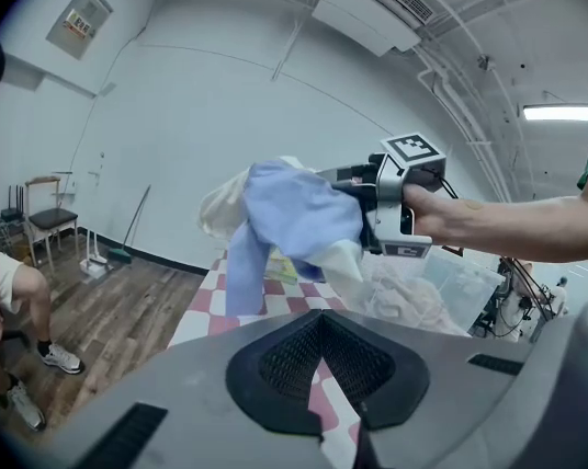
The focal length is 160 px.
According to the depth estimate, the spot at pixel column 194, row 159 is 1.31 m from the camera.
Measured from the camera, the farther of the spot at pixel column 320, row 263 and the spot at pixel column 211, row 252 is the spot at pixel column 211, row 252.
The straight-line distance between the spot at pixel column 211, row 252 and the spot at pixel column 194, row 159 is 0.88 m.
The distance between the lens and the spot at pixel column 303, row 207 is 0.16 m.
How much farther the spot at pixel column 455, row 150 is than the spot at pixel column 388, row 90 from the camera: 0.40 m.
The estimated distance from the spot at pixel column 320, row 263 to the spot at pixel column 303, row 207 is 0.06 m.
